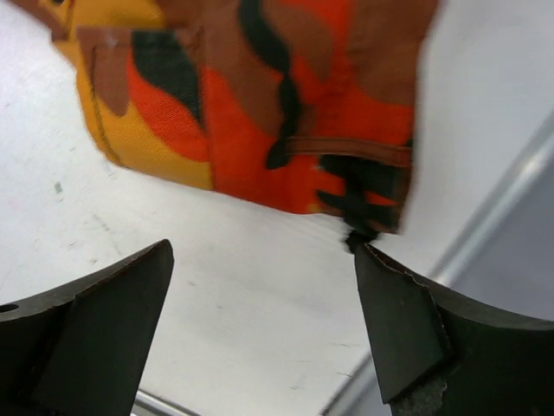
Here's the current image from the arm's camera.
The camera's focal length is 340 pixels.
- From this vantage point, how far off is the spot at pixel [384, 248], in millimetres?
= 237
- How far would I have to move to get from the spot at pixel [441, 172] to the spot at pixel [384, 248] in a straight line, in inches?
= 2.4
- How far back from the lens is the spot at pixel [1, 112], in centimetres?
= 24.0
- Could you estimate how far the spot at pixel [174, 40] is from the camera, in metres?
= 0.149
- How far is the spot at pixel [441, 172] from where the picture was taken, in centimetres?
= 21.4
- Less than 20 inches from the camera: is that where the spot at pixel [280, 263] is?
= yep
